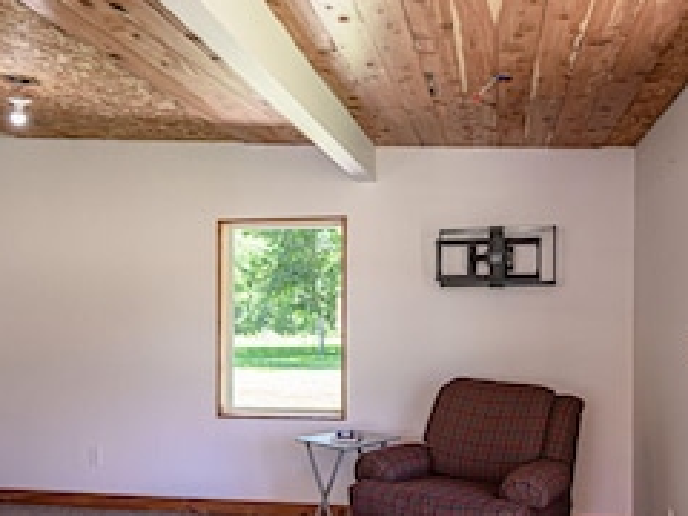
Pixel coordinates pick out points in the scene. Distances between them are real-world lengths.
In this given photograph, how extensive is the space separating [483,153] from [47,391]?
305 cm

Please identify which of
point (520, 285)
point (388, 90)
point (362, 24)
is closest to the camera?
point (362, 24)

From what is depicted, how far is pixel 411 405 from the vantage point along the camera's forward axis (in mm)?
5818

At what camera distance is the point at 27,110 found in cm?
496

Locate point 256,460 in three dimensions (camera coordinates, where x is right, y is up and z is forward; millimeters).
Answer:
(-544, -1226, 5887)

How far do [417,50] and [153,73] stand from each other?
40.4 inches

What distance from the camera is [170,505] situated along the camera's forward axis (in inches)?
232

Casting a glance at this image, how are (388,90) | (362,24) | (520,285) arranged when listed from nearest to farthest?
(362,24) → (388,90) → (520,285)

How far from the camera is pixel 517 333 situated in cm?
578

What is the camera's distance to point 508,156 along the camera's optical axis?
229 inches

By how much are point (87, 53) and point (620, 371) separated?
3.51 m

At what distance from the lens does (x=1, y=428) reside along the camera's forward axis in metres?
6.02

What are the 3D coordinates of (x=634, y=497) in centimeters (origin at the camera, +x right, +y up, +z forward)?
(154, -130, 555)

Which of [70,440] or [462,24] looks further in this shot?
[70,440]

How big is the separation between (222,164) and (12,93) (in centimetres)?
168

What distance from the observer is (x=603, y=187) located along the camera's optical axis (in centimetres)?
575

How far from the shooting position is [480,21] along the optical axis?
314 cm

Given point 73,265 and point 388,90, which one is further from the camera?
point 73,265

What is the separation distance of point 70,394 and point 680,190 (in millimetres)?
3720

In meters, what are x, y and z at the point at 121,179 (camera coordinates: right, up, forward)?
(-1.40, 0.50, 6.00)

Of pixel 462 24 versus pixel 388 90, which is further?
pixel 388 90

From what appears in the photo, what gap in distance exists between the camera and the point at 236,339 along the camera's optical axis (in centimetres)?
604

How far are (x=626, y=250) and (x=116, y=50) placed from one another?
340 cm
